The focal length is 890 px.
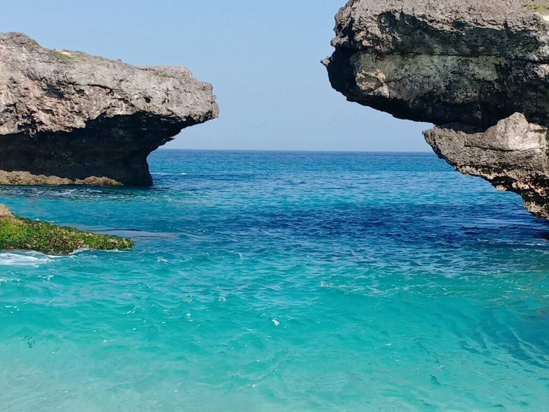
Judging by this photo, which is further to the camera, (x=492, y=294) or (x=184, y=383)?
(x=492, y=294)

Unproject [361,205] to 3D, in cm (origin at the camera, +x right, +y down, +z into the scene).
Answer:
(373, -1, 3849)

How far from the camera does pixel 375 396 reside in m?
10.5

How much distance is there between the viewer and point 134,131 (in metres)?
42.4

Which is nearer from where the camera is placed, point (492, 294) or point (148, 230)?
point (492, 294)

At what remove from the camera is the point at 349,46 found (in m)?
21.8

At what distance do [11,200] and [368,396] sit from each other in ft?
91.9

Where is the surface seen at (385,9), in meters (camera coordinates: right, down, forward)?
(2.53, -4.45, 20.51)

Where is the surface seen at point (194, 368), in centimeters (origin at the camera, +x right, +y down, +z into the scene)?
(-103, 210, 1137)

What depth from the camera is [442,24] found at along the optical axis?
20.0 m

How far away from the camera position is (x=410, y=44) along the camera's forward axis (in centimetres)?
2069

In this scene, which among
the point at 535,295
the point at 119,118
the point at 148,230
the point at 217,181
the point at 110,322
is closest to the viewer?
the point at 110,322

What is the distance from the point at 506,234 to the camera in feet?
85.3

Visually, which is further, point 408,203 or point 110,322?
point 408,203

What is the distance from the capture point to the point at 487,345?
12.8m

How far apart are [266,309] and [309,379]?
3.55m

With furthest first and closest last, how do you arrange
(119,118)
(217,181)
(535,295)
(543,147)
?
1. (217,181)
2. (119,118)
3. (543,147)
4. (535,295)

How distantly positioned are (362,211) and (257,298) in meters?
20.0

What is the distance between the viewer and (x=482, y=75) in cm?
2065

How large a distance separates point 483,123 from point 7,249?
459 inches

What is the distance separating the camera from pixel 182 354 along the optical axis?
39.2 ft

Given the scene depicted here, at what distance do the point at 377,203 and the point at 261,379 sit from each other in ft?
98.0

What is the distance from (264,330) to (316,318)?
1.19 m
